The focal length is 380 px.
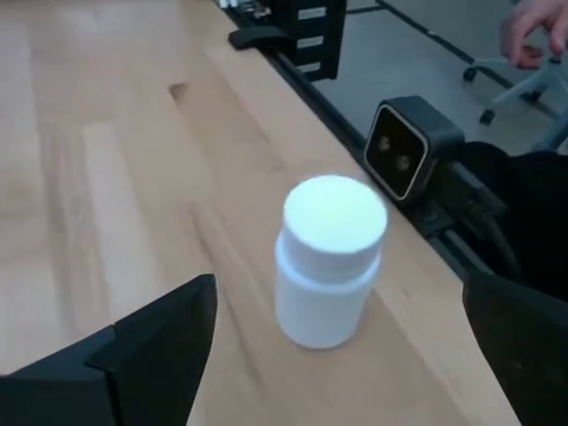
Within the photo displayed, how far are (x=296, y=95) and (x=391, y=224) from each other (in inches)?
5.64

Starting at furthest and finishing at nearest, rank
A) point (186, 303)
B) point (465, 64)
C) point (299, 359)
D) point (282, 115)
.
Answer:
point (465, 64) > point (282, 115) > point (299, 359) > point (186, 303)

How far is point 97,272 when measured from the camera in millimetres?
195

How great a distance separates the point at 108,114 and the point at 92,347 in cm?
25.6

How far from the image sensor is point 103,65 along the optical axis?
33.1cm

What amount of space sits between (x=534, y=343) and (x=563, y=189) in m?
0.49

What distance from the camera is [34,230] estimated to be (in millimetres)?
213

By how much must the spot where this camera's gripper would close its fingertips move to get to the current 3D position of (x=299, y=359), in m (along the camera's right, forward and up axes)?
(-0.008, 0.059, -0.044)

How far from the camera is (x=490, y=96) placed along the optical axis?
1791 mm

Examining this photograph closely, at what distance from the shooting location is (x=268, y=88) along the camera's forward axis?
31.3 centimetres

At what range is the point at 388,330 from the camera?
17.7 centimetres

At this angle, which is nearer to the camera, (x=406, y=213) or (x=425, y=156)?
(x=425, y=156)

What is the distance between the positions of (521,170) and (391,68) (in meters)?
1.62

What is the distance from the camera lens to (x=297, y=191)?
13.6cm

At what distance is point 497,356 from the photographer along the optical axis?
8.9cm

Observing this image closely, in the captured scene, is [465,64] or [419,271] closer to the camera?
[419,271]

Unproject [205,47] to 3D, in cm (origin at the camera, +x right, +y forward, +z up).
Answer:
(-7.2, 35.7, 15.2)

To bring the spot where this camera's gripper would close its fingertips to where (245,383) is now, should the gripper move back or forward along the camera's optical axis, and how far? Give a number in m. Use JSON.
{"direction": "forward", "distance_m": 0.052}

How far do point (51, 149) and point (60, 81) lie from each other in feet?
0.29

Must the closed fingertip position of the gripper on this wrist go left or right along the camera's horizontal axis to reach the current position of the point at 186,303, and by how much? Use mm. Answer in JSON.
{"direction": "left", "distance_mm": 37}

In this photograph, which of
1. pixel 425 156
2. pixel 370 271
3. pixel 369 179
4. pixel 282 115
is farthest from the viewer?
pixel 282 115

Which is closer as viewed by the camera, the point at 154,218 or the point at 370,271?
the point at 370,271

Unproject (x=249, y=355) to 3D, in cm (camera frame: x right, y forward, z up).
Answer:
(-1.5, 16.9, -6.3)

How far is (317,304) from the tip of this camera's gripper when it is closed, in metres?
0.04

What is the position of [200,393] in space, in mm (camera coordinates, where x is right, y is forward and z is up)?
(-34, 158, -74)

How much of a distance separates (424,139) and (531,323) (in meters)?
0.13

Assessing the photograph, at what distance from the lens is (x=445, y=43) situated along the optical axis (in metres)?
2.15
